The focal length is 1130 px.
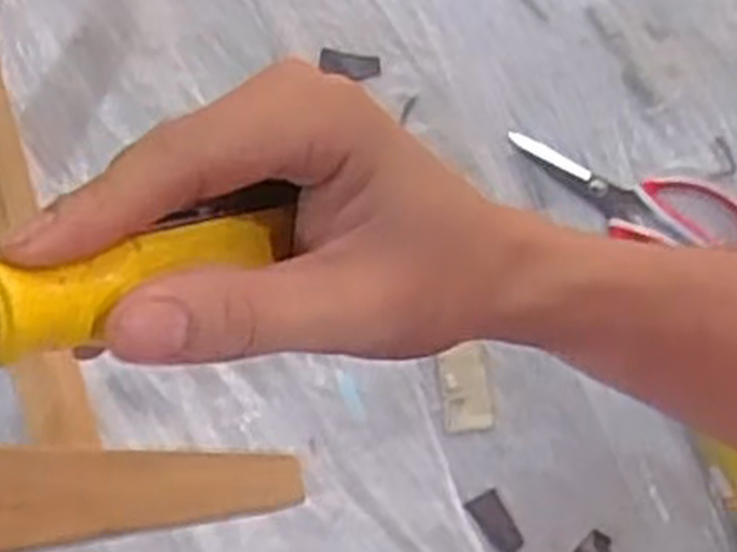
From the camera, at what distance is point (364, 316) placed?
0.281m

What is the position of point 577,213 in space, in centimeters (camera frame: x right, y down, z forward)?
(15.3, -4.6, 83.0)

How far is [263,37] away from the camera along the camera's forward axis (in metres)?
0.868

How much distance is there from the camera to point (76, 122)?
84.5 cm

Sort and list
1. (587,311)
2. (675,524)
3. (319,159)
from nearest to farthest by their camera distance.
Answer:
(319,159), (587,311), (675,524)

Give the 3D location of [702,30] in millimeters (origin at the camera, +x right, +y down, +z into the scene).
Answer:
(259, -190, 865)

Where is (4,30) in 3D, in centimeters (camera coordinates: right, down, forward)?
(-28.3, -19.0, 86.0)

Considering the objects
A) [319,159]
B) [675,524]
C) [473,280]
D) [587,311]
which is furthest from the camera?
[675,524]

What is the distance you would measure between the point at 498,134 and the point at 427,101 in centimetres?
5.9

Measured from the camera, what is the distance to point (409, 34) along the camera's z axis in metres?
0.865

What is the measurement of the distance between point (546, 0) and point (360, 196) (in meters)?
0.630

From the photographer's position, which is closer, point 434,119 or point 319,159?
point 319,159

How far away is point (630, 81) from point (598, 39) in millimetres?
41

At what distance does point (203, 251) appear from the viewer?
28.1 centimetres

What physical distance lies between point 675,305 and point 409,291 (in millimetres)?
112

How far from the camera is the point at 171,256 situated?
27.4cm

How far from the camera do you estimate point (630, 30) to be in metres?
0.863

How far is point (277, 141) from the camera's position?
0.271m

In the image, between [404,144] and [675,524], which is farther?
[675,524]

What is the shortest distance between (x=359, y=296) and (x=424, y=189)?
35 mm

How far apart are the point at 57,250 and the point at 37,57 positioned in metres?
0.656

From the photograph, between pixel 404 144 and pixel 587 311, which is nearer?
pixel 404 144

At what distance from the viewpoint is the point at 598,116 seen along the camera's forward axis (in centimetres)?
84.4
